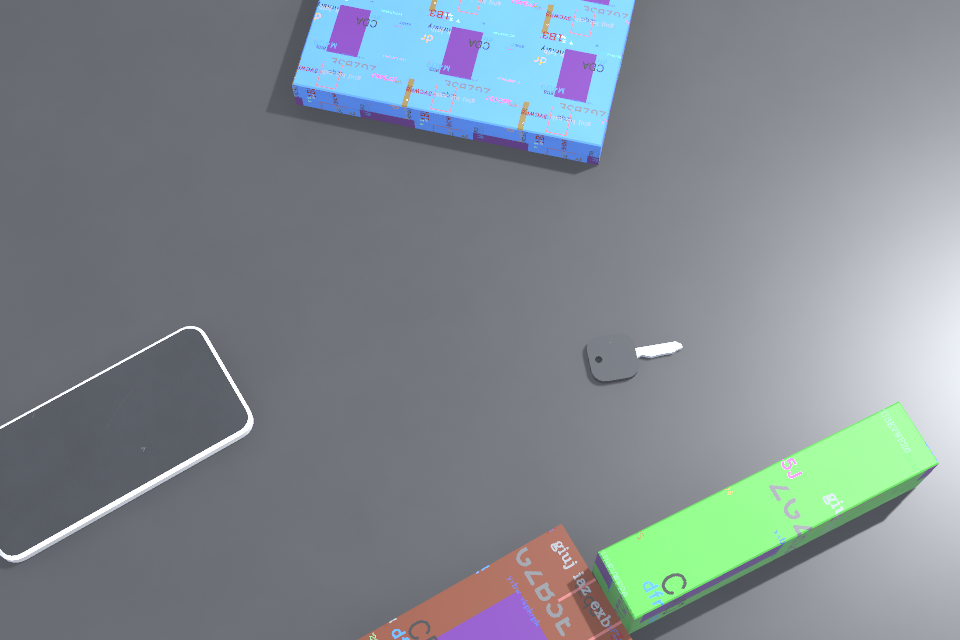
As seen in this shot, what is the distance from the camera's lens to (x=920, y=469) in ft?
2.461

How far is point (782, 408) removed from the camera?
2.651ft

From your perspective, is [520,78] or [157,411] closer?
[157,411]

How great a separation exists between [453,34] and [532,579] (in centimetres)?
32.4

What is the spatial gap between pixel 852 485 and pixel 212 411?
1.102 feet

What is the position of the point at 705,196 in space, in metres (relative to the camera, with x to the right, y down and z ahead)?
(0.130, -0.071, 0.857)

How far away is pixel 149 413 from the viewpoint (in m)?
0.798

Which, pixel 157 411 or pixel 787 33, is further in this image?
pixel 787 33

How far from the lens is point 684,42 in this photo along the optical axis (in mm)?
897

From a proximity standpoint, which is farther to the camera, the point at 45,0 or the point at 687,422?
the point at 45,0

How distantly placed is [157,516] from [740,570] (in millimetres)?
304

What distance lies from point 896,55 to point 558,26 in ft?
0.673

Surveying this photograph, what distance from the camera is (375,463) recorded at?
2.613 feet

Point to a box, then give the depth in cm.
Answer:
(762,517), 74.1 cm

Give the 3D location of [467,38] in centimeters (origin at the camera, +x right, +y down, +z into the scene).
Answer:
(-0.7, -16.4, 87.0)

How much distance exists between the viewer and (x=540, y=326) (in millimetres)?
826

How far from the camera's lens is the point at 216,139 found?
87.2 centimetres

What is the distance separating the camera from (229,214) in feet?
2.798

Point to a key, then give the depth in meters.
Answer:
(621, 356), 0.815 meters
